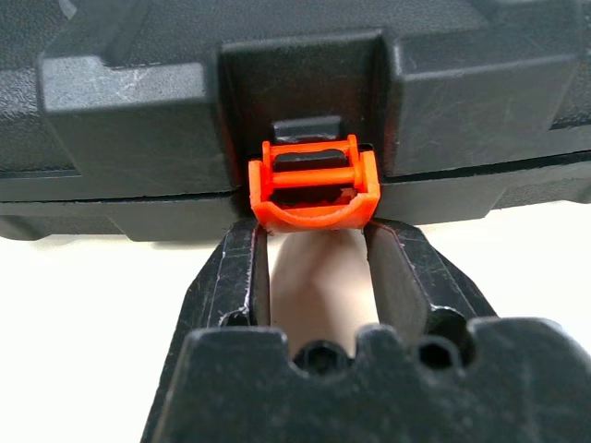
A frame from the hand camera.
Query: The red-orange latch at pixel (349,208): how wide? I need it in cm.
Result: 2.7 centimetres.
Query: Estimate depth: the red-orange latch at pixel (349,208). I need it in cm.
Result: 7.9 centimetres.
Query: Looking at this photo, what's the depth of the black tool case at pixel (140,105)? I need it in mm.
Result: 65 millimetres.
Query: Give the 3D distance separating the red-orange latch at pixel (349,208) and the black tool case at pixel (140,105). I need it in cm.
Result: 4.5 centimetres.
